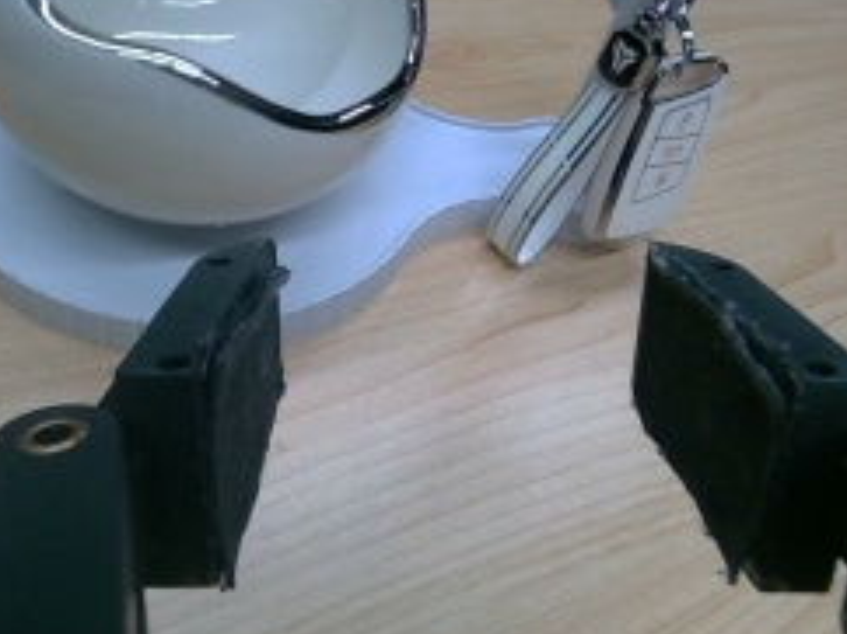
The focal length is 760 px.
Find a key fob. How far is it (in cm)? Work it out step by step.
Position in the image: (652, 152)
Edges: (615, 241), (694, 54)
Size in pixels = sqrt((694 - 615)**2 + (241 - 54)**2) = 203 px
Physical size ~ 6.9 cm
Distance = focal length * physical size / size in pixels = 760 * 6.9 / 203 = 25.8 cm
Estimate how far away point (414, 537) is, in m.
0.205
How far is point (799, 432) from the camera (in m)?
0.071
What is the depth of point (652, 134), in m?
0.251
